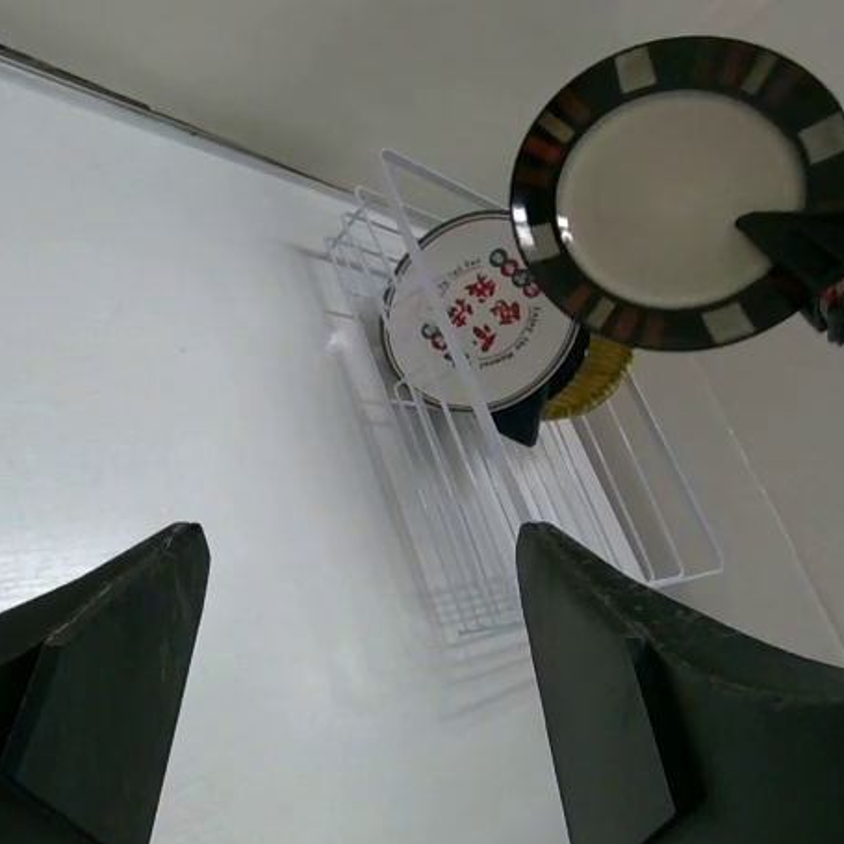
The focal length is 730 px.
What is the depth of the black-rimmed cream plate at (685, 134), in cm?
46.3
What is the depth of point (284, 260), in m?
0.628
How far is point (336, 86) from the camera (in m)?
0.672
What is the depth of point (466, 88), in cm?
73.5
